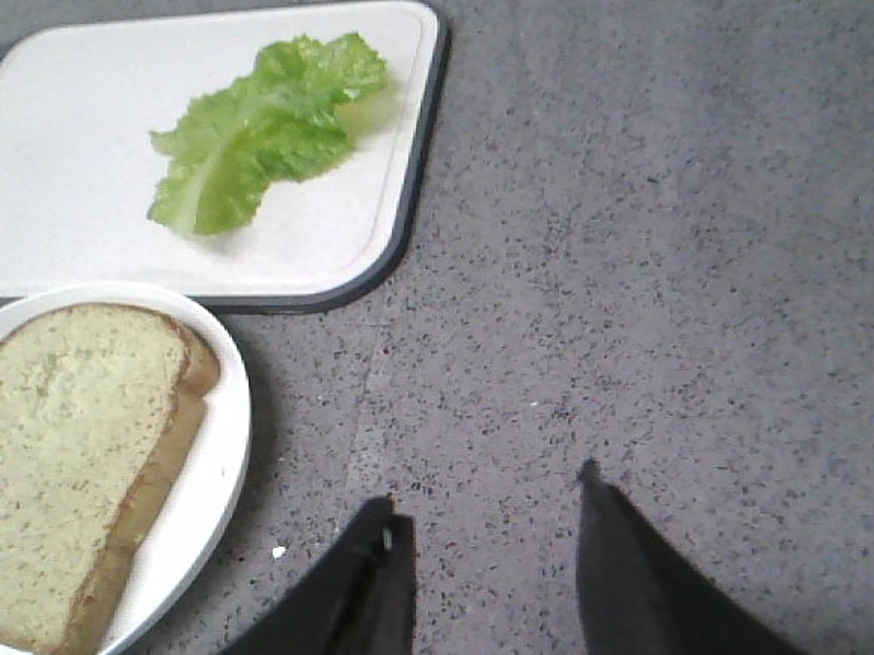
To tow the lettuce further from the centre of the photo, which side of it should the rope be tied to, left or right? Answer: left
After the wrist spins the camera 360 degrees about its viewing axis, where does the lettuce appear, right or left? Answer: left
